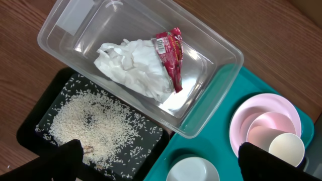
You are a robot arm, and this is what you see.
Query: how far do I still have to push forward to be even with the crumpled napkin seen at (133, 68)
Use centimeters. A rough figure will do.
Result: 26 cm
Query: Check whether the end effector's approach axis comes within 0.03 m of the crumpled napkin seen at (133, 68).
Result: no
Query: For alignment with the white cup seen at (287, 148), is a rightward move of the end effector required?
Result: yes
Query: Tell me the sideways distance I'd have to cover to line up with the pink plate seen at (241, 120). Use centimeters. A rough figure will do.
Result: right by 20 cm
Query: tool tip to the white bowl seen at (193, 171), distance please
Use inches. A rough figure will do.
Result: 14 in
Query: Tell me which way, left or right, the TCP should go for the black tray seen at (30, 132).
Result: left
